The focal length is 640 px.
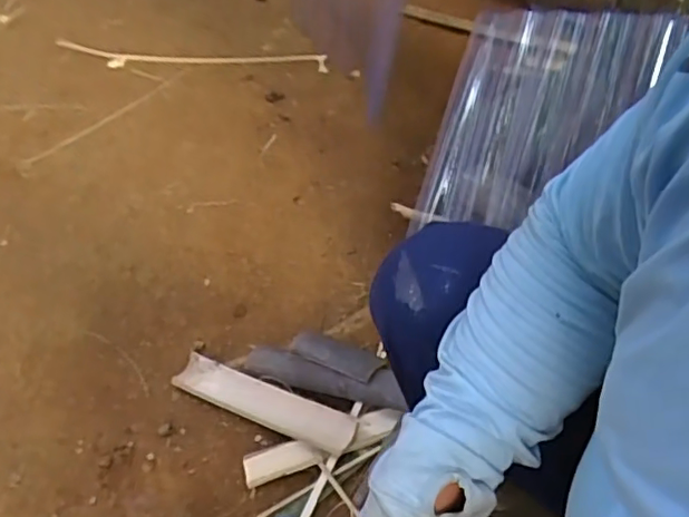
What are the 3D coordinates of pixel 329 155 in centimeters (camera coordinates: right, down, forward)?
(-3.4, -24.4, 153.0)

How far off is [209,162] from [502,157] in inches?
31.69

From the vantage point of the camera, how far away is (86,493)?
995 mm

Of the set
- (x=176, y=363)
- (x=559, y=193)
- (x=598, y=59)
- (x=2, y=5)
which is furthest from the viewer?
(x=2, y=5)

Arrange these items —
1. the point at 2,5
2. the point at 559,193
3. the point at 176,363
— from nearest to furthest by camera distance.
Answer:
1. the point at 559,193
2. the point at 176,363
3. the point at 2,5

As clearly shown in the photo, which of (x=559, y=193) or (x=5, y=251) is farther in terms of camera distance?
(x=5, y=251)

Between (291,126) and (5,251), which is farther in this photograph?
(291,126)

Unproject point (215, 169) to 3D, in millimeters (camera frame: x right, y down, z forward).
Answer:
(-302, -208, 1535)

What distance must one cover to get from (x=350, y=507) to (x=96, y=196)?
98.3 cm

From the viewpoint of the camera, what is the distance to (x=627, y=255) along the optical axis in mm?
325

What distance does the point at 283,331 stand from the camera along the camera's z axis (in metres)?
1.186

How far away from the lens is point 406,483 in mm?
391

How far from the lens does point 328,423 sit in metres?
0.958

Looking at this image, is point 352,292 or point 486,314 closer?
point 486,314

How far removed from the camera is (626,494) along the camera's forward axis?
0.932 ft

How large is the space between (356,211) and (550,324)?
102.7cm

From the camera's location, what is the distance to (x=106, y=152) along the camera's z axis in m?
1.651

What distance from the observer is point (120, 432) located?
1064mm

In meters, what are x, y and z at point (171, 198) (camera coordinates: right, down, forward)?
(-0.385, -0.132, 1.457)

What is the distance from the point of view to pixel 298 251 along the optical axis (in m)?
1.326

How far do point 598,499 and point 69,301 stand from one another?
1.149 meters

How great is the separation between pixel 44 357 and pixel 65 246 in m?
0.284

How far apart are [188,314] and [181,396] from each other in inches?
7.52
